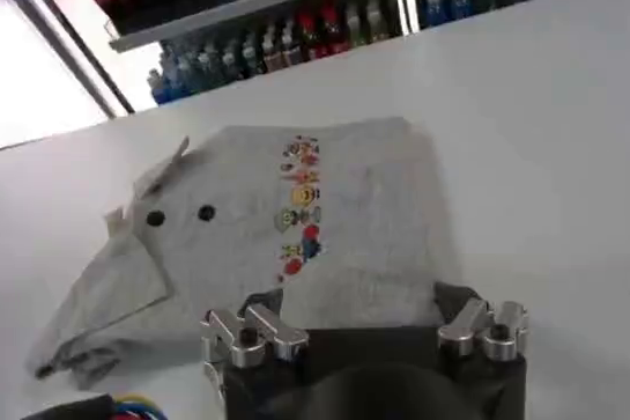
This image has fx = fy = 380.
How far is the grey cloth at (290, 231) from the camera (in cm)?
28.0
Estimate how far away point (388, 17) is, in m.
1.22
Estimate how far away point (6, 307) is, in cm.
34.2
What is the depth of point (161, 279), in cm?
26.1
